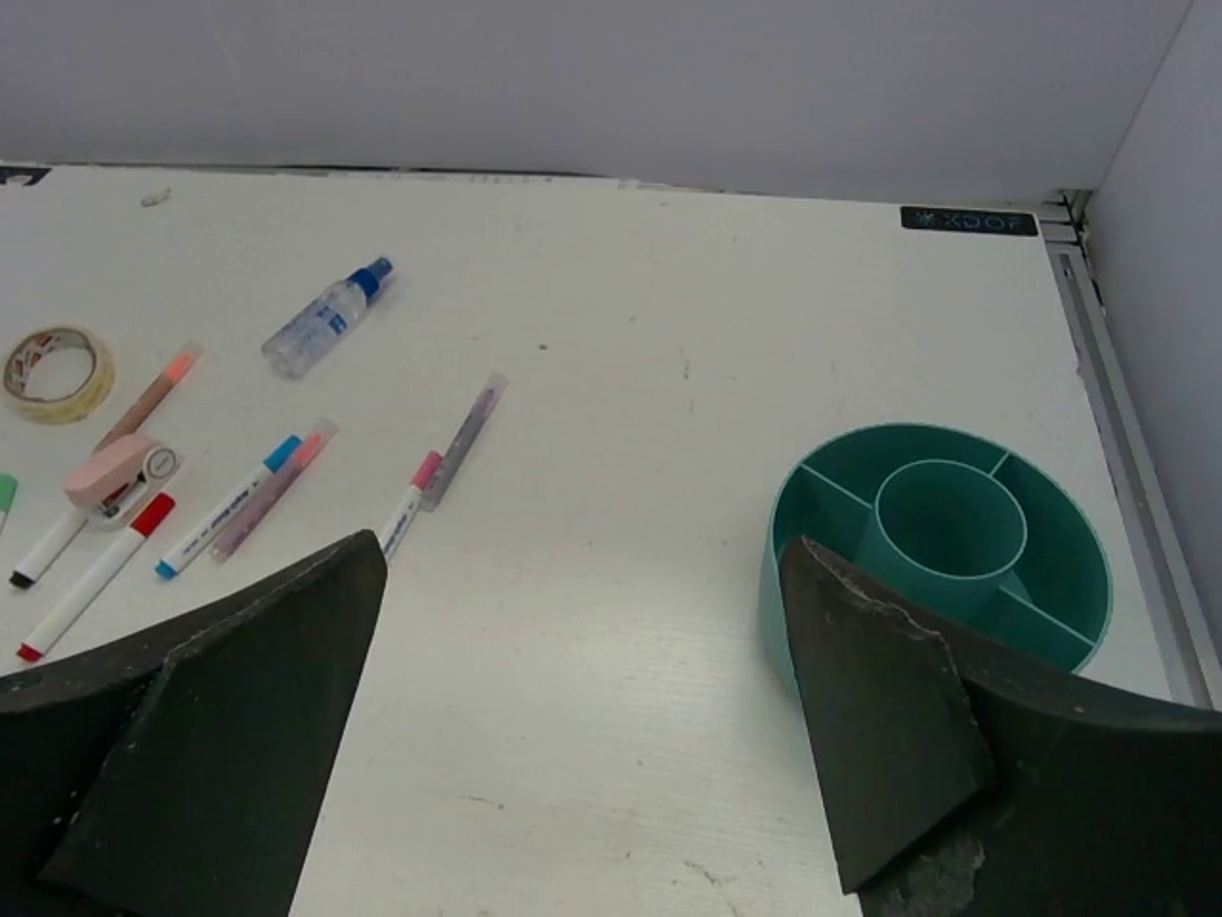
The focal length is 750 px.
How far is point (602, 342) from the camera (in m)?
0.572
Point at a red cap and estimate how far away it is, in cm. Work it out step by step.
Position in the image: (159, 507)
Endpoints: (137, 531), (169, 496)
Size in the image = √((169 − 137)² + (531 − 496)²) = 47 px
Actual size ≈ 2.9 cm
Depth = focal length × actual size / size in the image = 750 × 2.9 / 47 = 46.3 cm
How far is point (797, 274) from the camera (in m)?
0.608
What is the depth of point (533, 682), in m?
0.411
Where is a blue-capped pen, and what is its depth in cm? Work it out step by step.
Position in the image: (188, 549)
Endpoints: (161, 575), (299, 438)
Size in the image = √((299 − 161)² + (575 − 438)²) = 194 px
Actual size ≈ 12.3 cm
Depth = focal length × actual size / size in the image = 750 × 12.3 / 194 = 47.6 cm
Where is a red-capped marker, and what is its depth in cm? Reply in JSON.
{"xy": [128, 539], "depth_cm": 47.8}
